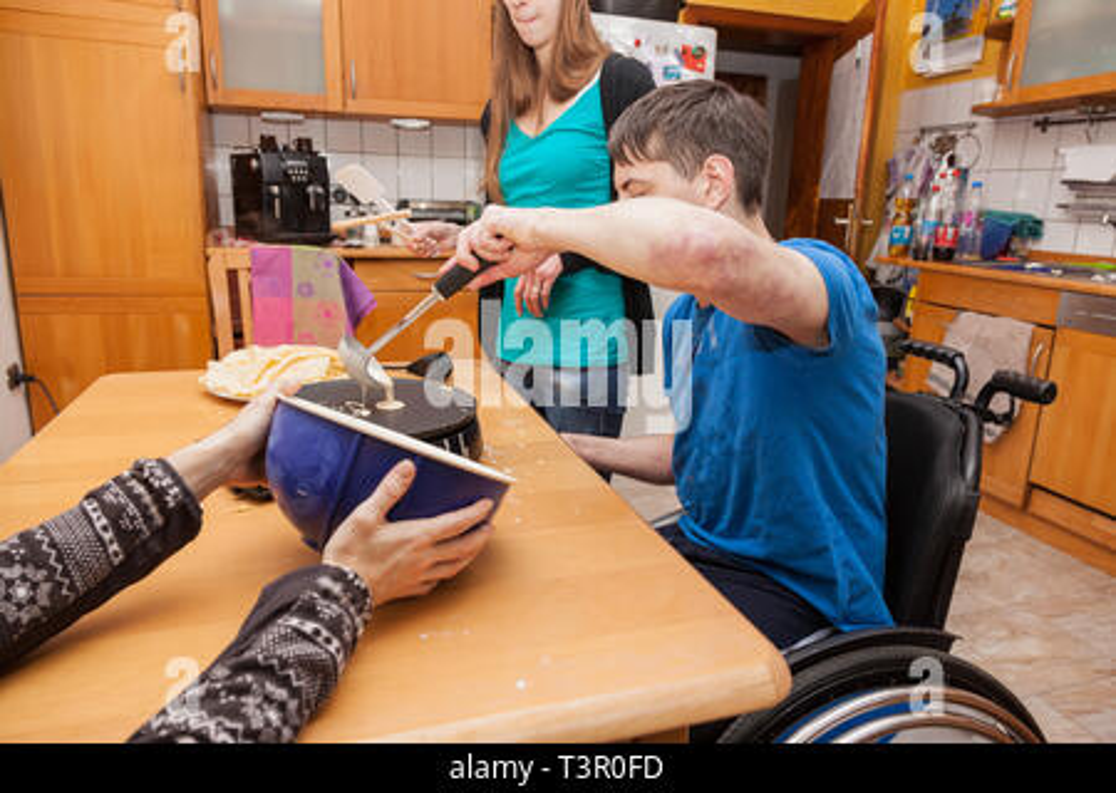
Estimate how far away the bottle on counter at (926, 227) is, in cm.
318.8
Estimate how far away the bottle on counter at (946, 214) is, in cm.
314.0
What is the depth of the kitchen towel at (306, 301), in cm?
199.9
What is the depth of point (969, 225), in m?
3.21
